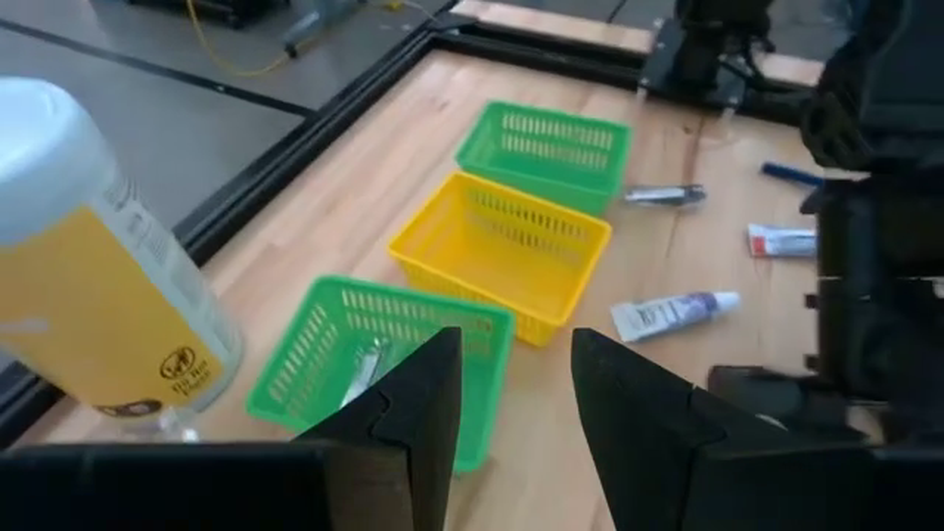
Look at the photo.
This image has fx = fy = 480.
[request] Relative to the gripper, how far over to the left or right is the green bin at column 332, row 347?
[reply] 12.3 centimeters to the left
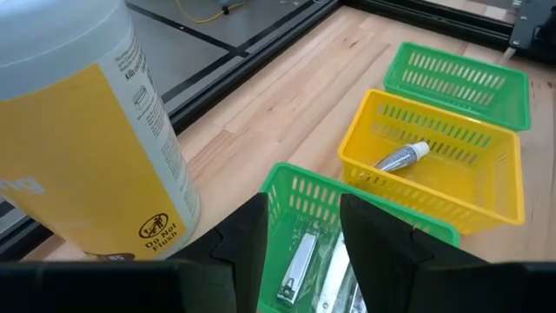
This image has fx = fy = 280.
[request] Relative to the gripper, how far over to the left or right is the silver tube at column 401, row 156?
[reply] 11.6 centimeters to the right
